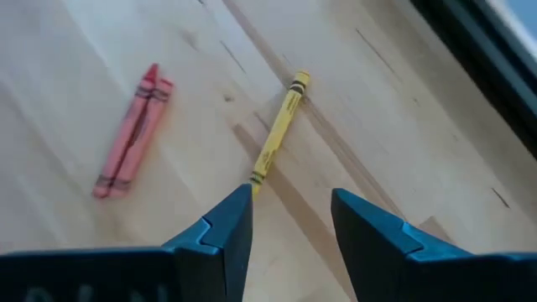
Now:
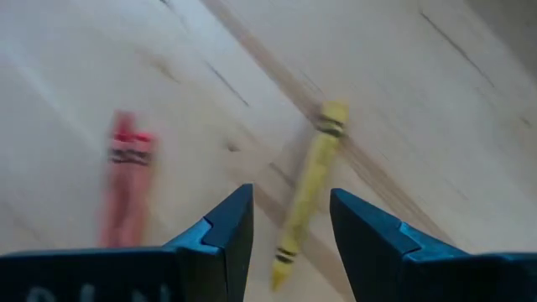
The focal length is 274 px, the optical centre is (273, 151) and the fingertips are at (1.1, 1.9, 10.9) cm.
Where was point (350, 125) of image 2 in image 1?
[309, 89]
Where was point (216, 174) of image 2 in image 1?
[214, 116]
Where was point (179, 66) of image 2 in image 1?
[202, 41]
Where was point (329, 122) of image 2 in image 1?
[297, 83]
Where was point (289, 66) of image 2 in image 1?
[275, 50]
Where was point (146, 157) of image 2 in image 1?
[165, 96]
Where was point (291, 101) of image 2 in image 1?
[274, 72]
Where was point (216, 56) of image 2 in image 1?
[228, 38]
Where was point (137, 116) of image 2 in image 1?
[164, 68]
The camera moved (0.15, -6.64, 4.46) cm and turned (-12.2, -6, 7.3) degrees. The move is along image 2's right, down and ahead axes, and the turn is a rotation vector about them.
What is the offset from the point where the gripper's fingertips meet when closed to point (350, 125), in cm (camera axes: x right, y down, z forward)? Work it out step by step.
Match in image 1: (309, 89)
Lens distortion: small
With the camera's turn undone = (309, 89) rotated by (12.2, 6, -7.3) degrees = (330, 15)
Parallax in y = 15 − 125 = -110 px
Pixels from centre = 15 − 151 = -136 px
Depth = (focal length × move down − pixels from centre × move ahead) / parallax = (274 × (-6.64) − (-136) × 4.46) / (-110) = (-1819.36 − (-606.56)) / (-110) = -1212.8 / (-110) = 11.0 cm
Right of the camera = (x − centre x) × depth / focal length = (350 − 273) × 11.0 / 274 = 3.1 cm
Down from the camera = (y − centre y) × depth / focal length = (125 − 151) × 11.0 / 274 = -1.0 cm
Offset = (right, down, depth) − fingertips = (3.1, -1.0, 11.0) − (1.1, 1.9, 10.9) = (2.0, -2.9, 0.1) cm
Between the fingers? no
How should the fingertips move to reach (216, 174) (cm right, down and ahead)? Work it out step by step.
Match in image 1: (214, 116)
Lens distortion: small
With the camera's turn undone = (214, 116) rotated by (12.2, 6, -7.3) degrees = (234, 62)
Parallax in y = 62 − 174 = -112 px
Pixels from centre = 62 − 151 = -89 px
Depth = (focal length × move down − pixels from centre × move ahead) / parallax = (274 × (-6.64) − (-89) × 4.46) / (-112) = (-1819.36 − (-396.94)) / (-112) = -1422.42 / (-112) = 12.7 cm
Right of the camera = (x − centre x) × depth / focal length = (216 − 273) × 12.7 / 274 = -2.6 cm
Down from the camera = (y − centre y) × depth / focal length = (174 − 151) × 12.7 / 274 = 1.1 cm
Offset = (right, down, depth) − fingertips = (-2.6, 1.1, 12.7) − (1.1, 1.9, 10.9) = (-3.7, -0.8, 1.8) cm
Between the fingers? no
